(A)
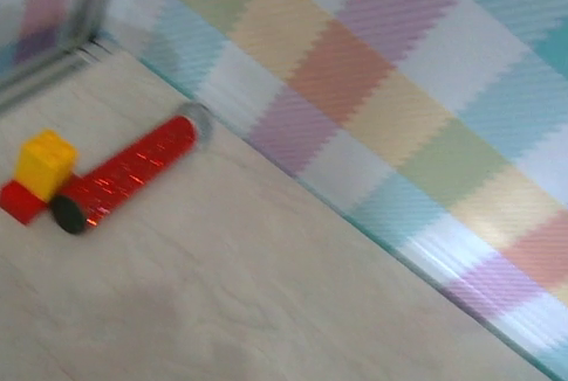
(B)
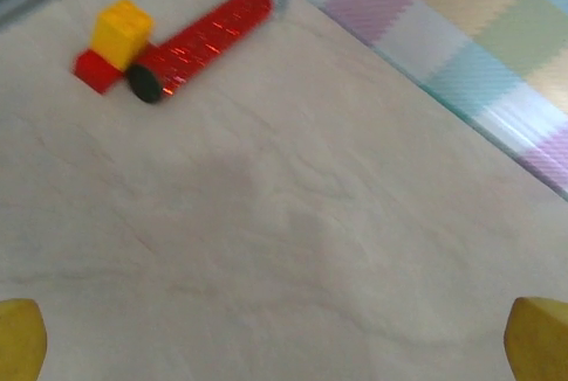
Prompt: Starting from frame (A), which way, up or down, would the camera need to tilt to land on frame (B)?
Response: Down.

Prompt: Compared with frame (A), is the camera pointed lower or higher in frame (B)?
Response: Lower.

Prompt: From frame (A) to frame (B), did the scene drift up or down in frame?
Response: Up.

